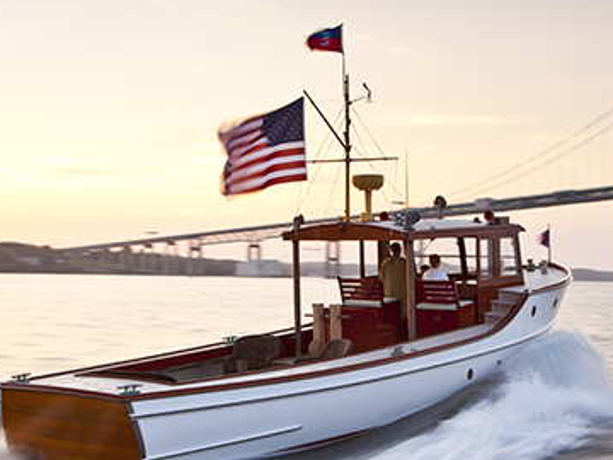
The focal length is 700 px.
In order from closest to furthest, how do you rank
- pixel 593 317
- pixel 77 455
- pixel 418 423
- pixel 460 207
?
pixel 77 455 < pixel 418 423 < pixel 593 317 < pixel 460 207

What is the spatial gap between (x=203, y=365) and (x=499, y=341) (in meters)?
3.95

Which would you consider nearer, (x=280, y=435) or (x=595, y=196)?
(x=280, y=435)

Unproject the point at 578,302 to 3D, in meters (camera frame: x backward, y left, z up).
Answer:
(-46.00, -18.24, -4.87)

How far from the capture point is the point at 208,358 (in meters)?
8.20

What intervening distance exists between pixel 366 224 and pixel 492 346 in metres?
2.44

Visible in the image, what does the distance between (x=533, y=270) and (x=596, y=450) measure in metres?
6.71

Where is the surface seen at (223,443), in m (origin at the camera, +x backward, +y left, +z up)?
(-6.23, 0.73, -1.90)

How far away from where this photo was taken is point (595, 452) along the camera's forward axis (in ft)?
24.0

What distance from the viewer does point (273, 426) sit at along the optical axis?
651 cm

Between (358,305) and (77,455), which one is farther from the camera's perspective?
(358,305)

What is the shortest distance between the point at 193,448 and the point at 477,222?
17.7 feet

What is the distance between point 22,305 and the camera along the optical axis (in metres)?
37.7

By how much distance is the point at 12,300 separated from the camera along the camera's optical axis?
140ft

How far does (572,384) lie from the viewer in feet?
32.4

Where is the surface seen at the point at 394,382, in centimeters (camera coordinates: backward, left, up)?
(-745, -95, -164)

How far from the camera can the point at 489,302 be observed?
9908 millimetres

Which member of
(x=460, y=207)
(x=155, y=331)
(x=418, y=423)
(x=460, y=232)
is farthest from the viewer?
(x=460, y=207)

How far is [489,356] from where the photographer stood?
9133 mm

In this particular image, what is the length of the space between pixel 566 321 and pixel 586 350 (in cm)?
2054

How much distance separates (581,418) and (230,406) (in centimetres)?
495

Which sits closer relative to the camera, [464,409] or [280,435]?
[280,435]

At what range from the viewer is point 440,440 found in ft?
23.7
